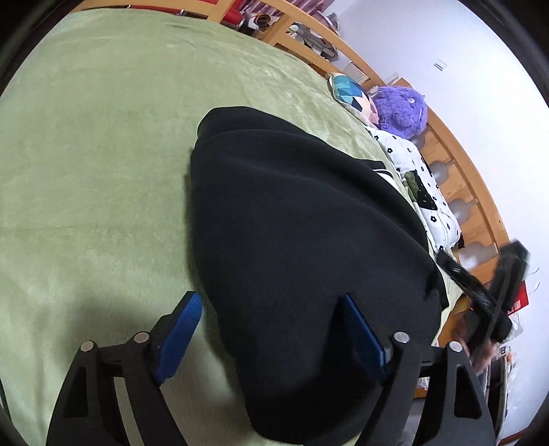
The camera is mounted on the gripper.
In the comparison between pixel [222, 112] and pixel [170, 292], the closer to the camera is pixel [170, 292].
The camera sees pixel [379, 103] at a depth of 90.1 cm.
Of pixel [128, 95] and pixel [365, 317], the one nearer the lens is pixel [365, 317].
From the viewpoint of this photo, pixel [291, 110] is 38.4 cm away.
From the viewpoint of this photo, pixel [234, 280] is 11.2 cm away.
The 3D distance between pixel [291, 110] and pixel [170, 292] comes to 41.4 cm.
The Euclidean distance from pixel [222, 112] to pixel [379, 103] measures 116.8 cm.
